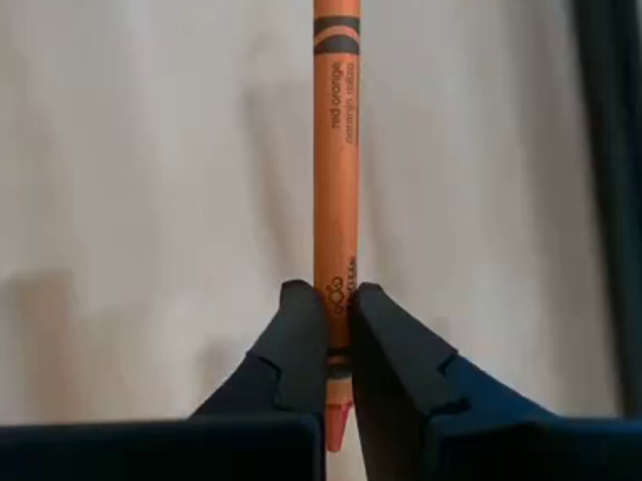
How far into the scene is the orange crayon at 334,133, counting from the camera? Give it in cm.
Approx. 9.8 centimetres
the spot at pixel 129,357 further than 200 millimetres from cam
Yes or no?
Yes
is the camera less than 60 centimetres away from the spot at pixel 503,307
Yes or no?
Yes
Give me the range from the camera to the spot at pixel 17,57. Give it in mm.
Approx. 232 millimetres
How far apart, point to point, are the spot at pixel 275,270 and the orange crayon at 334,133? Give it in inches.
Approx. 5.8 inches
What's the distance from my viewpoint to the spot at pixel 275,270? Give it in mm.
Approx. 240 millimetres
